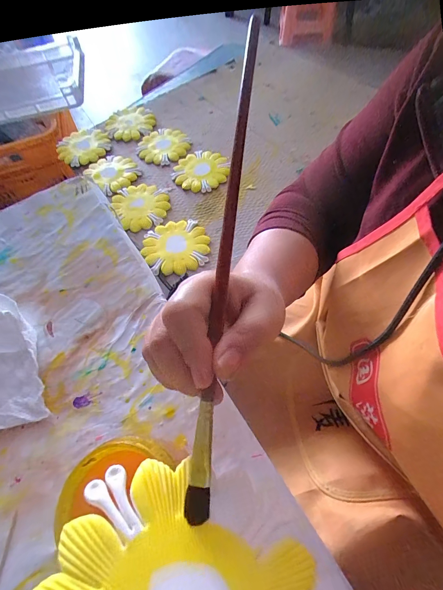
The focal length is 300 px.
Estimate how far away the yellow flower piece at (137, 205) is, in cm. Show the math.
Edges: (111, 207), (171, 207)
Actual size across the view ≈ 12.5 cm
Size in the image = 171 − 111 = 60 px
Distance from the camera = focal length × actual size / size in the image = 300 × 12.5 / 60 = 62.5 cm
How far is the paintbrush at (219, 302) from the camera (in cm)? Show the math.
Edges: (258, 15), (190, 524)
Actual size across the view ≈ 28.6 cm
Size in the image = √((258 − 190)² + (524 − 15)²) = 514 px
Distance from the camera = focal length × actual size / size in the image = 300 × 28.6 / 514 = 16.7 cm
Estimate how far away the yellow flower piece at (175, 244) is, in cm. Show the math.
Edges: (140, 250), (210, 250)
Actual size across the view ≈ 13.0 cm
Size in the image = 210 − 140 = 70 px
Distance from the camera = focal length × actual size / size in the image = 300 × 13.0 / 70 = 55.7 cm
